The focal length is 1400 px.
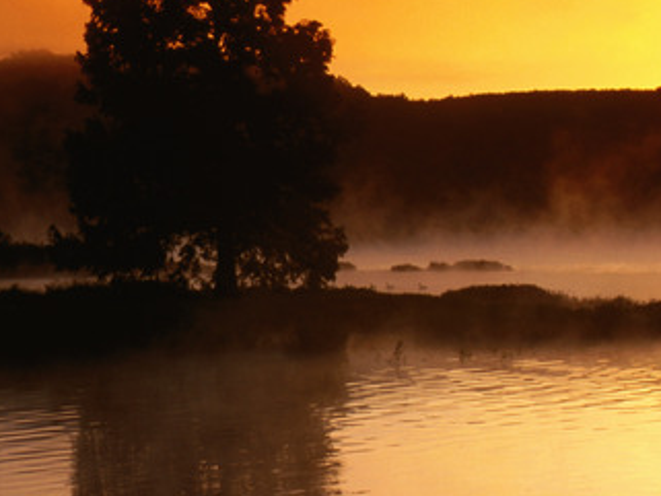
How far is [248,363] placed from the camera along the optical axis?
1786 inches

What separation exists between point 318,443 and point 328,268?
28986mm

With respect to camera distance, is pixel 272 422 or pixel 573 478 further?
pixel 272 422

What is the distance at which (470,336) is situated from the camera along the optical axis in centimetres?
5325

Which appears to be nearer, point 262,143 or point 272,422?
point 272,422

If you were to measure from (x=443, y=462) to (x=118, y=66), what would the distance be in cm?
3641

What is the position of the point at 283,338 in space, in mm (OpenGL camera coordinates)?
(-1688, -3224, -49947)

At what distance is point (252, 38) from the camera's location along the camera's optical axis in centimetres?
5689

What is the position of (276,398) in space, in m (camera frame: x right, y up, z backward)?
(-1.38, -3.88, -36.24)

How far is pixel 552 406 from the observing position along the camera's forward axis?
33220 mm

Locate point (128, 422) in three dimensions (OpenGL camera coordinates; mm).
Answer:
(-4557, -3948, -31682)

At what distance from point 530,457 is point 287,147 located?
32.8 metres

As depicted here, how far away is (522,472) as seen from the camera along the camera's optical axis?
23.8 m

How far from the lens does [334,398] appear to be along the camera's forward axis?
35.7 m

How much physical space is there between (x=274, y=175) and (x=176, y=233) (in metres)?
4.65

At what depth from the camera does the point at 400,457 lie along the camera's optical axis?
2589 centimetres

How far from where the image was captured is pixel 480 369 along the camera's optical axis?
141 feet

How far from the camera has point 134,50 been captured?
188 feet

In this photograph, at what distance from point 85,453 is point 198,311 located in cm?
2521

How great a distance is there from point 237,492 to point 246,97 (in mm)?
35806

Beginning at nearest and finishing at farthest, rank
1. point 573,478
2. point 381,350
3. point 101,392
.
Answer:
point 573,478
point 101,392
point 381,350

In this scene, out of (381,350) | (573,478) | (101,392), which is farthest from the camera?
(381,350)

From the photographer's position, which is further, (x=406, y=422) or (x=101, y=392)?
(x=101, y=392)
